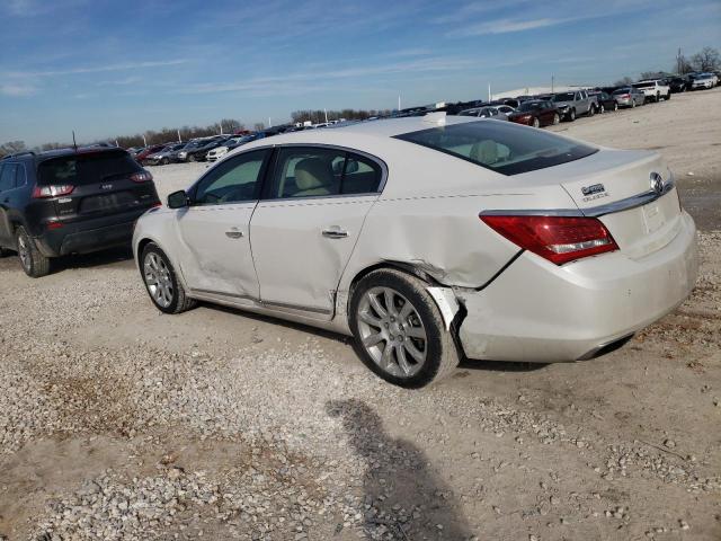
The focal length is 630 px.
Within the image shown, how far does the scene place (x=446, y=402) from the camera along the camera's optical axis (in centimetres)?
373

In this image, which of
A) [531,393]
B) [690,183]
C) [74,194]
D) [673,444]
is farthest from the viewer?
[690,183]

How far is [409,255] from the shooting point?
3.61m

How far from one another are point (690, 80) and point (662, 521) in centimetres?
6718

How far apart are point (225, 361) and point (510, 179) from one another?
2.60m

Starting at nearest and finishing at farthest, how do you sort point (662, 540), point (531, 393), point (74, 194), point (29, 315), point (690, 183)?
1. point (662, 540)
2. point (531, 393)
3. point (29, 315)
4. point (74, 194)
5. point (690, 183)

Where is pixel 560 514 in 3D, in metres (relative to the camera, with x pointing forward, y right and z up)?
(2.65, 0.85, -1.03)

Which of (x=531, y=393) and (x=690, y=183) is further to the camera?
(x=690, y=183)

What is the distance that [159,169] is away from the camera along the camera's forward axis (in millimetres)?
39625

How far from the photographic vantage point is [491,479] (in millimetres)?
2955

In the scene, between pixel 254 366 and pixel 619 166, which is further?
pixel 254 366

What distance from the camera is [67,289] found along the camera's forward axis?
25.9 feet

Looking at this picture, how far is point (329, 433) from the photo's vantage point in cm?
355

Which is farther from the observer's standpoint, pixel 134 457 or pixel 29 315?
pixel 29 315

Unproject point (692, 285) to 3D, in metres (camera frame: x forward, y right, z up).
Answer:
(3.62, 1.92, -0.09)

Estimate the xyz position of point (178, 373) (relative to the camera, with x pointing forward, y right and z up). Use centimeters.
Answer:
(467, -136, -77)

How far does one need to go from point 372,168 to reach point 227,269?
173 cm

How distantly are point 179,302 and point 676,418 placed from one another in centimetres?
429

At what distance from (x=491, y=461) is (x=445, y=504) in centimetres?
40

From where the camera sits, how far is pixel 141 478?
129 inches

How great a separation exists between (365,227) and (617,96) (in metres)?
46.0

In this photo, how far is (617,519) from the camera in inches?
102

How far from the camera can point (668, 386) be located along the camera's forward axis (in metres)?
3.60
